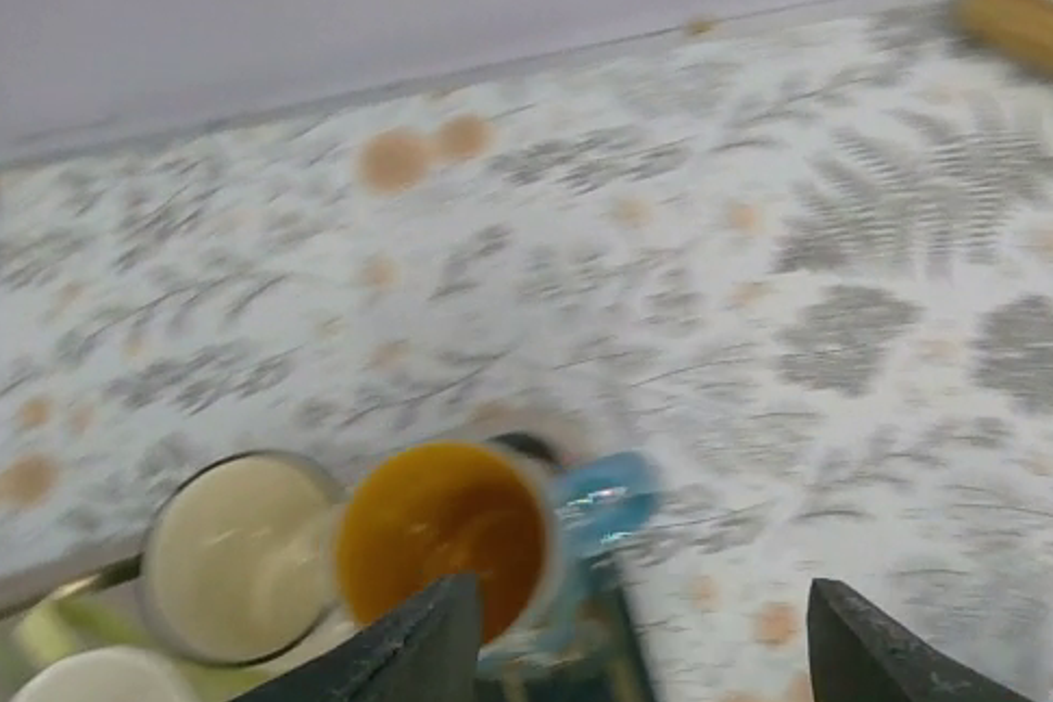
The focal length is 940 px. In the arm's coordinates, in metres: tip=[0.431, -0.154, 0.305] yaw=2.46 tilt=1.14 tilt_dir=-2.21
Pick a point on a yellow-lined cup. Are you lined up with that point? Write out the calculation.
Yellow-lined cup: pixel (443, 542)
Where the gripper would land, going straight down: (704, 688)
Error right in the picture ~ -0.100 m
Error up in the picture ~ 0.053 m
Picture right, in the arm's axes = (cos(yaw), sin(yaw)) = (cos(2.46), sin(2.46)) = (-0.777, 0.630)
Picture up, in the arm's axes = (-sin(yaw), cos(yaw)) = (-0.630, -0.777)
Move = error right * picture right + error up * picture up = -0.100 * (-0.777, 0.630) + 0.053 * (-0.630, -0.777) = (0.044, -0.104) m
Goal = tip + move = (0.431, -0.154) + (0.044, -0.104) = (0.475, -0.258) m
Distance to move = sqrt(0.044**2 + (-0.104)**2) = 0.113 m
Lined up (within 0.02 m)? 0.113 >= 0.02, so no
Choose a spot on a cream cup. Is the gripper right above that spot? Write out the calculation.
Cream cup: pixel (239, 559)
Where the gripper would land, going straight down: (704, 688)
Error right in the picture ~ -0.203 m
Error up in the picture ~ 0.054 m
Picture right, in the arm's axes = (cos(yaw), sin(yaw)) = (cos(2.46), sin(2.46)) = (-0.777, 0.630)
Picture up, in the arm's axes = (-sin(yaw), cos(yaw)) = (-0.630, -0.777)
Move = error right * picture right + error up * picture up = -0.203 * (-0.777, 0.630) + 0.054 * (-0.630, -0.777) = (0.124, -0.170) m
Goal = tip + move = (0.431, -0.154) + (0.124, -0.170) = (0.555, -0.324) m
Distance to move = sqrt(0.124**2 + (-0.170)**2) = 0.210 m
Lined up (within 0.02 m)? 0.210 >= 0.02, so no
